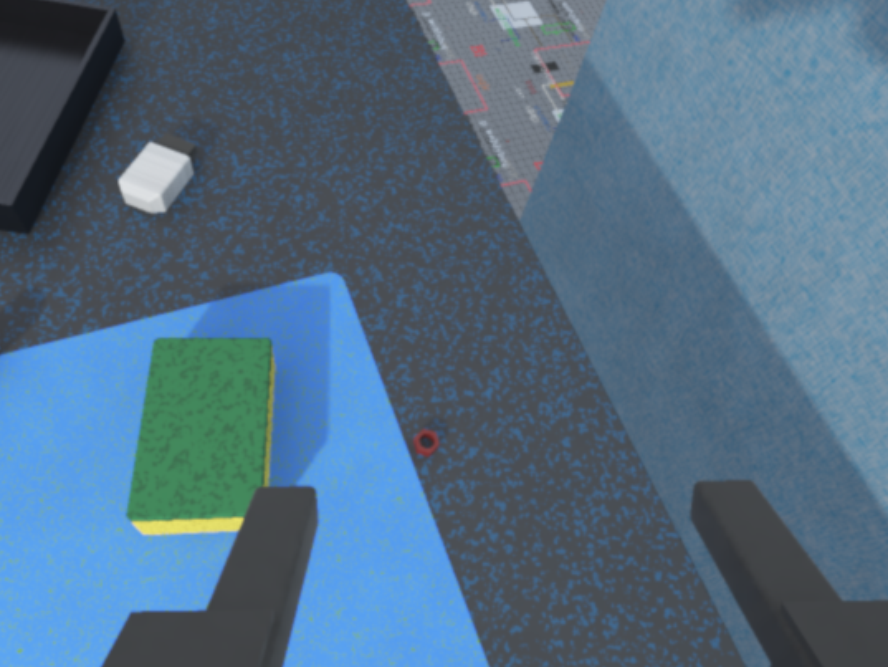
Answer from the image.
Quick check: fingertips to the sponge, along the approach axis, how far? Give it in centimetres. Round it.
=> 18cm
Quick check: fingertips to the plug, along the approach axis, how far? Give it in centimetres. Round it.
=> 32cm
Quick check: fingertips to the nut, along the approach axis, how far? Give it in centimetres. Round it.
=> 22cm
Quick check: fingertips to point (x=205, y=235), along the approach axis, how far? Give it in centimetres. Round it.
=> 31cm
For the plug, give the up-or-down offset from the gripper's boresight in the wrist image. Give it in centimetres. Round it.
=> up by 2cm
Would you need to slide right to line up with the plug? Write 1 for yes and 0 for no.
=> 0
